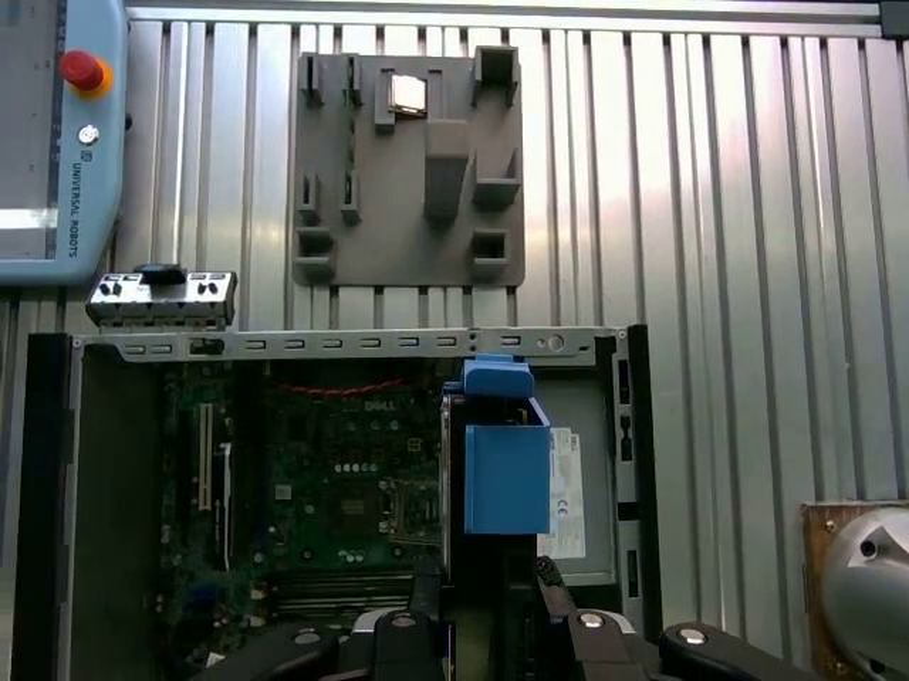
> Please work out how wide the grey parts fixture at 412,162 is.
About 8.0 inches
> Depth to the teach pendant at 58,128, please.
About 18.4 inches
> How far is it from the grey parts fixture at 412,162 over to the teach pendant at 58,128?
About 11.7 inches
